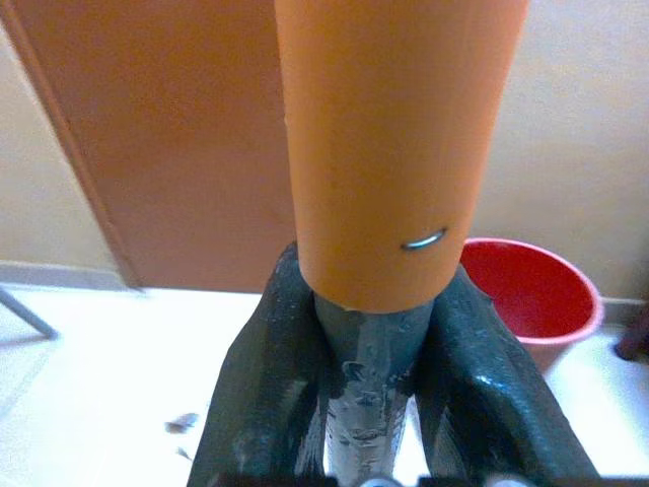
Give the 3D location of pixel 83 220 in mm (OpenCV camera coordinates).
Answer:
(-597, -55, 995)

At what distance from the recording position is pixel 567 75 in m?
0.70

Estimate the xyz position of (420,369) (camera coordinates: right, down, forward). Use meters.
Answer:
(0.017, 0.023, 0.075)

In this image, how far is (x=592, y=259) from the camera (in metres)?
0.94

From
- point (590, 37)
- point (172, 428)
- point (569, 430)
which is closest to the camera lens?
point (569, 430)

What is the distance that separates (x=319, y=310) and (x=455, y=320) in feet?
0.07

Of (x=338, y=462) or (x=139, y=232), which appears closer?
(x=338, y=462)

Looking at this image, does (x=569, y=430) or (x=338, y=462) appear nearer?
(x=569, y=430)

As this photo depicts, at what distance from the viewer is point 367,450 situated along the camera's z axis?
8.9 cm

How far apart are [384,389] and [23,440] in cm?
106.9

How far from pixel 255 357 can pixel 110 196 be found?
101.3 centimetres

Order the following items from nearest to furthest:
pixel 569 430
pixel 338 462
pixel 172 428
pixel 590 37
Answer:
pixel 569 430 → pixel 338 462 → pixel 590 37 → pixel 172 428

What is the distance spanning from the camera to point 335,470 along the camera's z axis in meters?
0.10

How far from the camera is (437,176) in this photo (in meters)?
0.06

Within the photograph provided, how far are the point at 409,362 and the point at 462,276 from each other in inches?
0.71

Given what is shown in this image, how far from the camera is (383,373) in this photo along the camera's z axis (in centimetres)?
7.1

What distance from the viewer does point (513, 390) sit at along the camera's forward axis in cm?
5.8

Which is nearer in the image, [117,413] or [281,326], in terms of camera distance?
[281,326]

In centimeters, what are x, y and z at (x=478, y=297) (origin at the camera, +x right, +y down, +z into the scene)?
(2.5, 0.9, 7.0)

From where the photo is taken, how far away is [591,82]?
2.311 feet

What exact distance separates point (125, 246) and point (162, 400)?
0.39 m

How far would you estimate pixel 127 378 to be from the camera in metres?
0.93

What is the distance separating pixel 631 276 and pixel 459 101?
3.732 ft
